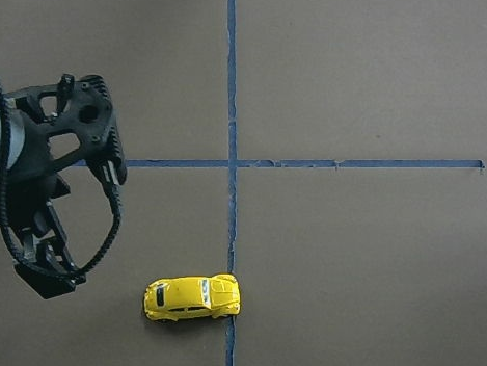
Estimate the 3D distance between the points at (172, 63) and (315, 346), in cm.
41.2
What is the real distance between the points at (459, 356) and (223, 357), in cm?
26.5
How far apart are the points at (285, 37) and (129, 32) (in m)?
0.208
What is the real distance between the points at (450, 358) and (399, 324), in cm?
6.7
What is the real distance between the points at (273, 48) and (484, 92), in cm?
28.0
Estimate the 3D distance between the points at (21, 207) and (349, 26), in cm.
59.1
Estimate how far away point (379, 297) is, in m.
0.841
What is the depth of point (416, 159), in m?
0.899
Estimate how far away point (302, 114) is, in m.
0.928
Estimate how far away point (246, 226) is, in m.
0.869
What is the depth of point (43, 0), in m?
0.982
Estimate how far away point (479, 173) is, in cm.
89.6
